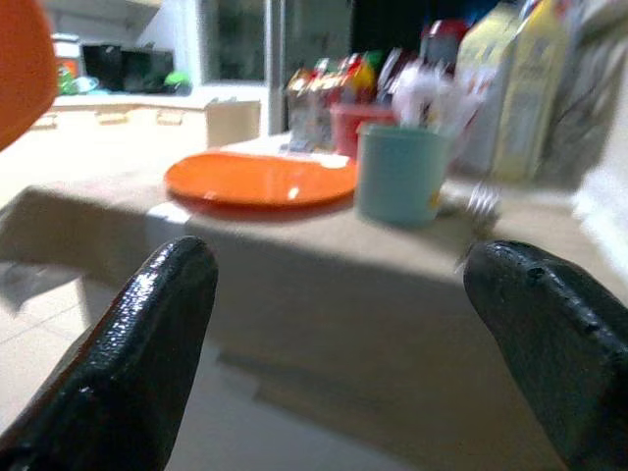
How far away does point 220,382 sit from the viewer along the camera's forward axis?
16.78 inches

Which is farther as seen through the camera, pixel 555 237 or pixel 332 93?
pixel 332 93

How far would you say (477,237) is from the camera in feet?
1.099

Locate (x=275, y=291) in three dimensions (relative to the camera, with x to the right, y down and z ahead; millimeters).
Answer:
(-30, 51, 331)

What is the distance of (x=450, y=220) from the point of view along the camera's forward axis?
0.374 metres

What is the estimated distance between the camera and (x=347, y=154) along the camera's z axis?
25.04 inches

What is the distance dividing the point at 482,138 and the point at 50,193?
0.533m

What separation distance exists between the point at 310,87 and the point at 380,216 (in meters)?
0.456

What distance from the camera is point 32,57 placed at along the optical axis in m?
0.257

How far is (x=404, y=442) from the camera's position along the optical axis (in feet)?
1.121

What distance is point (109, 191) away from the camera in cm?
42.6

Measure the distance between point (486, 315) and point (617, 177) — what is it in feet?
1.317

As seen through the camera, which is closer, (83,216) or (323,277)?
(323,277)

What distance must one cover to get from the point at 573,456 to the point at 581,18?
64.9 cm

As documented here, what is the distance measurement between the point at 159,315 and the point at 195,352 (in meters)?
0.023

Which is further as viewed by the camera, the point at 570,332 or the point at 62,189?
the point at 62,189

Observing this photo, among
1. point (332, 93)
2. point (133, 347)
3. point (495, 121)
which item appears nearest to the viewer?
point (133, 347)

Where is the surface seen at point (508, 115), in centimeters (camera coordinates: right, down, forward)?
(26.1, -15.2, 52.7)

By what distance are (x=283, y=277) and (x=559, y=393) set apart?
10.28 inches

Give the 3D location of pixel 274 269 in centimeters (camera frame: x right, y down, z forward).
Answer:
(-3.0, 3.1, 32.3)

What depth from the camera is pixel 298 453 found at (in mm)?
419

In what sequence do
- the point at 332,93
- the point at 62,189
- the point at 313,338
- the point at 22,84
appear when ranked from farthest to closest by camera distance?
the point at 332,93
the point at 62,189
the point at 313,338
the point at 22,84

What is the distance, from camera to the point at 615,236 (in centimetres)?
32.3
